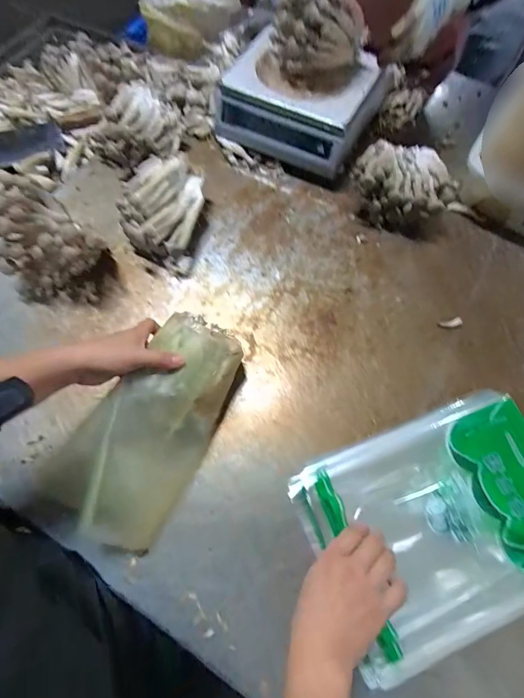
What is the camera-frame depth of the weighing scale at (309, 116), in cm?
70.1
